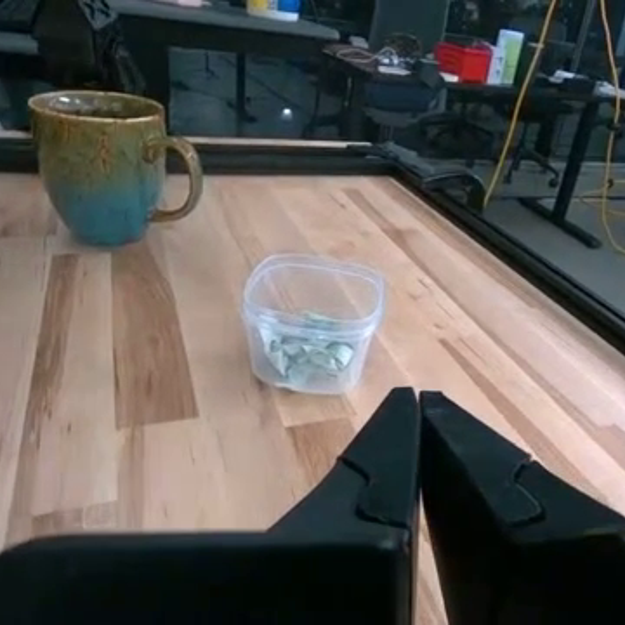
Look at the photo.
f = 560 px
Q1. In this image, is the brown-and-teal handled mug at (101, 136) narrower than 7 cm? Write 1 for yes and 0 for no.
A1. 0

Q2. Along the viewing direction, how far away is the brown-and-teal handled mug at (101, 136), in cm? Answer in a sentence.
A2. From where the picture was taken, the brown-and-teal handled mug at (101, 136) is about 41.7 cm away.

